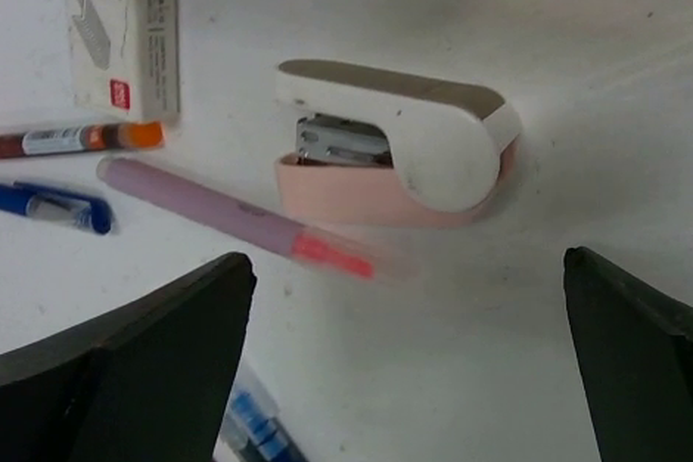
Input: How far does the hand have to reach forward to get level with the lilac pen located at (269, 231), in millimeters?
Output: Around 27 mm forward.
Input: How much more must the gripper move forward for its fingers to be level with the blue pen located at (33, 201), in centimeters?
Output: Something like 6 cm.
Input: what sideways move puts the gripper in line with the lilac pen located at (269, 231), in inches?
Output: Close to 2 in to the left.
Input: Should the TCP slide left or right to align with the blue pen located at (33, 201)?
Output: Left.
